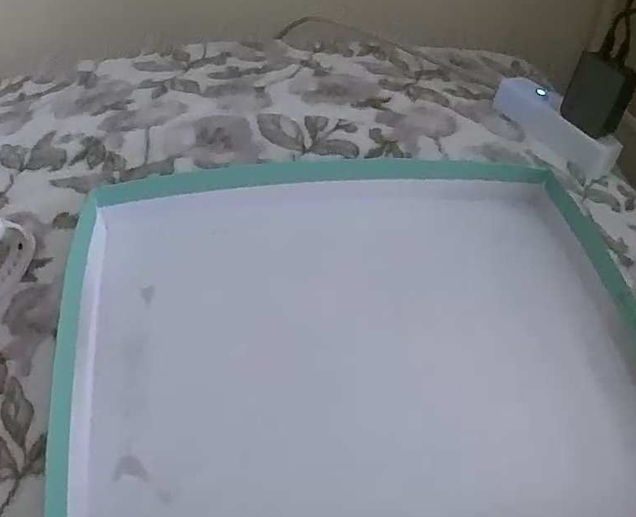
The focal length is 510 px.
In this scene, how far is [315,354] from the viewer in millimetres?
237

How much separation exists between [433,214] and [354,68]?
22.1 cm

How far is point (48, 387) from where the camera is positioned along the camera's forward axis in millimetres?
220

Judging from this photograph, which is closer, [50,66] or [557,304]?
[557,304]

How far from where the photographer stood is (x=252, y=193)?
0.302 m

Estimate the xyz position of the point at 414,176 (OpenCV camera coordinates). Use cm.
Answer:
(6.0, -5.3, 31.5)

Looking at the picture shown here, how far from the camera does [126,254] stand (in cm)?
27.8

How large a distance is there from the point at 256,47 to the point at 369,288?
341 mm

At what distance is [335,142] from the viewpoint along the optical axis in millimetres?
370

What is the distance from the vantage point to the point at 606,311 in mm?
269

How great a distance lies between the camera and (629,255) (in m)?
0.323

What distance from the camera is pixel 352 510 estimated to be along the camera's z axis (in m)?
0.186

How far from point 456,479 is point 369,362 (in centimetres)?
6.7

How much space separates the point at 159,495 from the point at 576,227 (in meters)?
0.283

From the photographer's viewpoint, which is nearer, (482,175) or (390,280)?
(390,280)

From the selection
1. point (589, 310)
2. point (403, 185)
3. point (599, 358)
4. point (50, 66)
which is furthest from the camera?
point (50, 66)

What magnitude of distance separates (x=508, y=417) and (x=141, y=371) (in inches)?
6.86

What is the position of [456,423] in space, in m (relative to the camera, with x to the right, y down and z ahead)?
(0.063, 0.071, 0.216)

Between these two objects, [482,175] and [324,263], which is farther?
[482,175]

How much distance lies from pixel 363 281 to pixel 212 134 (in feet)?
0.577

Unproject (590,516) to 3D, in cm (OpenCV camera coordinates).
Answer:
(12.9, 10.6, 18.8)

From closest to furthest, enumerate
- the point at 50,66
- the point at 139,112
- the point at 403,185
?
the point at 403,185, the point at 139,112, the point at 50,66

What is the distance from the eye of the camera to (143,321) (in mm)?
246
